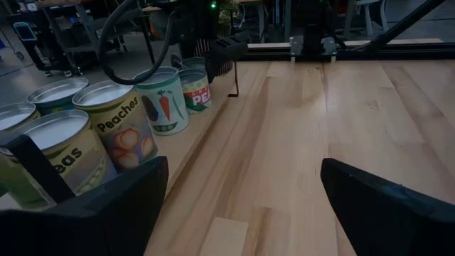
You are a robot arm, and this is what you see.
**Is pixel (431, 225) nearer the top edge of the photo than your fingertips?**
no

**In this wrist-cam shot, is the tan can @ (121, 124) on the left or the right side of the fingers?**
left

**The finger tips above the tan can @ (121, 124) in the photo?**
no

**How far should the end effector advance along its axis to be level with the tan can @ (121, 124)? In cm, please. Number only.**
13.4

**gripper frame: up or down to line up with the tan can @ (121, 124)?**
down

